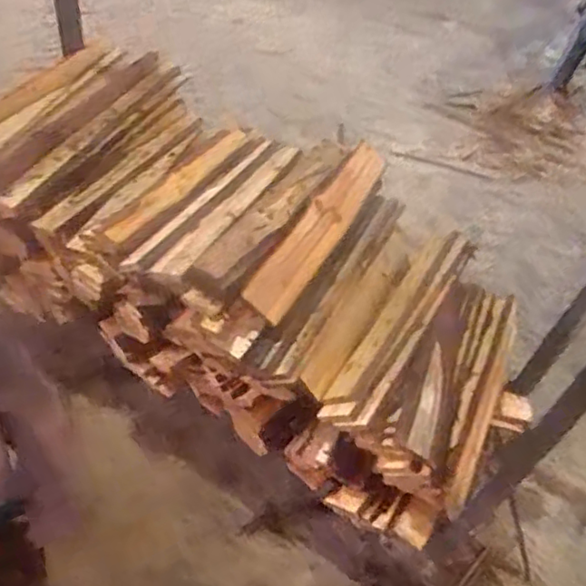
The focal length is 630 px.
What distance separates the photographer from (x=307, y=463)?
1.148 meters

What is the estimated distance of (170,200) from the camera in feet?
4.030

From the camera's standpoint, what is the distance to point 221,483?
4.627 feet

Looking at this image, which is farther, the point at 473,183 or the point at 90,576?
the point at 473,183

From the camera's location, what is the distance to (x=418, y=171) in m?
2.297

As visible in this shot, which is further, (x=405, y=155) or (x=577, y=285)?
(x=405, y=155)

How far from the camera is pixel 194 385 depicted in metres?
1.272

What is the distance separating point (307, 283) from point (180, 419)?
0.526 meters

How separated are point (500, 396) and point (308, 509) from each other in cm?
48.6

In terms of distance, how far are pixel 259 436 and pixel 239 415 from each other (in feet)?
0.183

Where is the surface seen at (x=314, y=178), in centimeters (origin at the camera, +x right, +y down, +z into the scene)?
(4.2, -22.8, 124.3)

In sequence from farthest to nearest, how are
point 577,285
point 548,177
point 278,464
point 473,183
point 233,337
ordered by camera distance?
1. point 548,177
2. point 473,183
3. point 577,285
4. point 278,464
5. point 233,337

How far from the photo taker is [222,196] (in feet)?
4.109

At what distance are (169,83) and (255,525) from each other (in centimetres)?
106.1

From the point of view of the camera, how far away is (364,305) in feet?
4.127

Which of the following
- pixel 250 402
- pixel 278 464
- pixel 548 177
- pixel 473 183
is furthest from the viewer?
pixel 548 177

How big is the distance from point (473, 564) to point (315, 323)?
676 millimetres

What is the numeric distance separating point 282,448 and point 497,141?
1.852 meters

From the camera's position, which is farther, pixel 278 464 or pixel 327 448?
pixel 278 464

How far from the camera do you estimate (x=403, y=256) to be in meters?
1.481

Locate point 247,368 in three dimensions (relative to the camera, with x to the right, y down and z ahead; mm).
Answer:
(-78, 130, 1069)

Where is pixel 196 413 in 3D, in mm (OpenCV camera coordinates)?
(-228, 284, 1476)

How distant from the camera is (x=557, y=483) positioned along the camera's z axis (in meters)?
1.615
